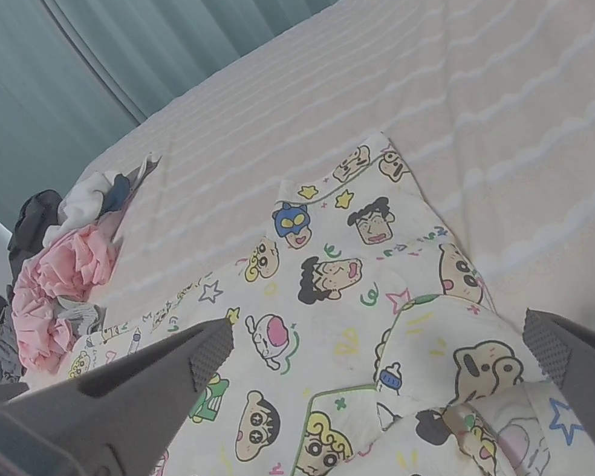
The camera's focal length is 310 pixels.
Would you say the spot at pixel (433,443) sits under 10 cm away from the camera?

no

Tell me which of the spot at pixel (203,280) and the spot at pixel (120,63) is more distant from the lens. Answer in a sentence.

That would be the spot at pixel (120,63).

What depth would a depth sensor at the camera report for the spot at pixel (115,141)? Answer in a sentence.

I'd say 160.8 cm.

